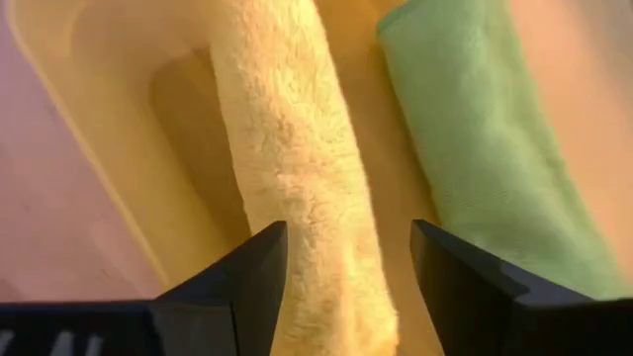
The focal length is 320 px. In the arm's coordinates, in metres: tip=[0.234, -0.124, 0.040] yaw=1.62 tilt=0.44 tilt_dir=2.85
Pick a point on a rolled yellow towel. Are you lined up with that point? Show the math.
Rolled yellow towel: pixel (298, 168)
Going straight down, the gripper lands at: (342, 231)
Gap right in the image ≈ -0.017 m
Gap up in the image ≈ 0.023 m
Image right, in the arm's axes = (cos(yaw), sin(yaw)) = (cos(1.62), sin(1.62)) = (-0.049, 0.999)
Image up, in the arm's axes = (-sin(yaw), cos(yaw)) = (-0.999, -0.049)
Move = gap right * image right + gap up * image up = -0.017 * (-0.049, 0.999) + 0.023 * (-0.999, -0.049) = (-0.022, -0.018) m
New position = tip + move = (0.234, -0.124) + (-0.022, -0.018) = (0.212, -0.142) m
Distance to move = sqrt((-0.022)^2 + (-0.018)^2) = 0.028 m
Lined up (within 0.02 m)? 0.028 >= 0.02, so no
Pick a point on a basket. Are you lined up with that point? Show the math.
Basket: pixel (94, 130)
Going straight down, the gripper lands at: (342, 231)
Gap right in the image ≈ -0.100 m
Gap up in the image ≈ 0.040 m
Image right, in the arm's axes = (cos(yaw), sin(yaw)) = (cos(1.62), sin(1.62)) = (-0.049, 0.999)
Image up, in the arm's axes = (-sin(yaw), cos(yaw)) = (-0.999, -0.049)
Move = gap right * image right + gap up * image up = -0.100 * (-0.049, 0.999) + 0.040 * (-0.999, -0.049) = (-0.035, -0.102) m
New position = tip + move = (0.234, -0.124) + (-0.035, -0.102) = (0.199, -0.226) m
Distance to move = sqrt((-0.035)^2 + (-0.102)^2) = 0.108 m
Lined up (within 0.02 m)? 0.108 >= 0.02, so no
